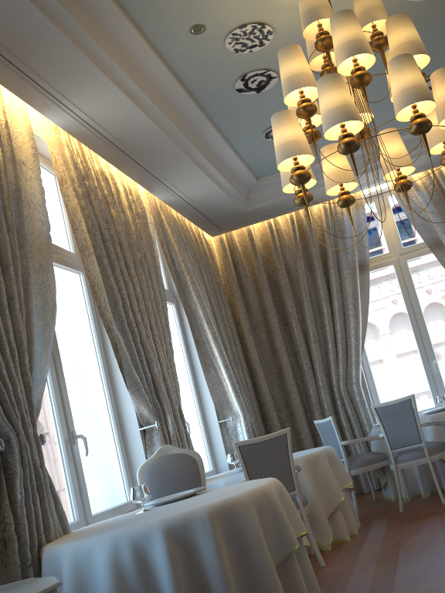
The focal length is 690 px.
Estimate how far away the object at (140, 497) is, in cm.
436.2
